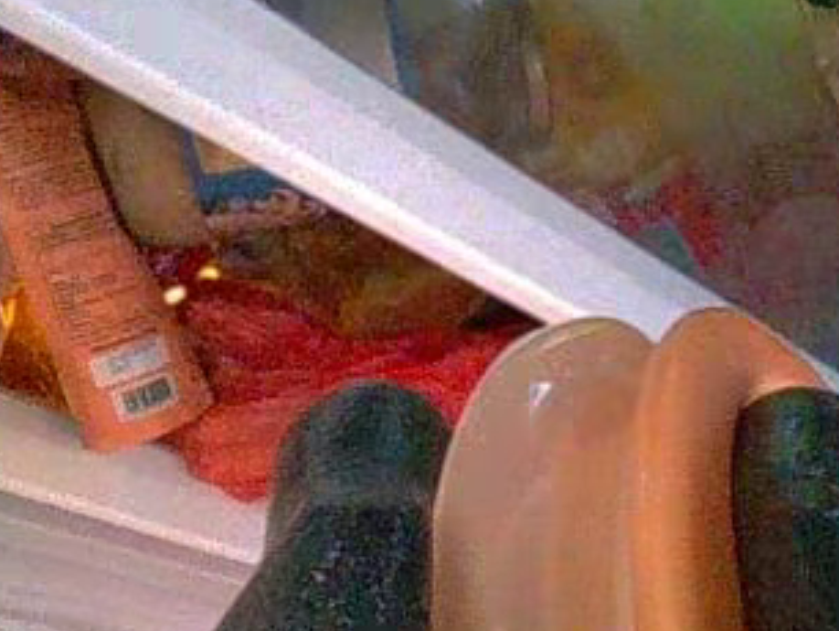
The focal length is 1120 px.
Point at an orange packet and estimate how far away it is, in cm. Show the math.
Pixel: (72, 259)
Edges: (18, 270), (118, 225)
Size in pixels = sqrt((118 - 18)**2 + (270 - 225)**2) = 110 px
Actual size ~ 3.6 cm
Distance from the camera = focal length * actual size / size in pixels = 1120 * 3.6 / 110 = 36.7 cm
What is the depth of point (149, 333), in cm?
38.6
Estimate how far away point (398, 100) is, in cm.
25.2
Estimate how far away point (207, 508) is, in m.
0.435
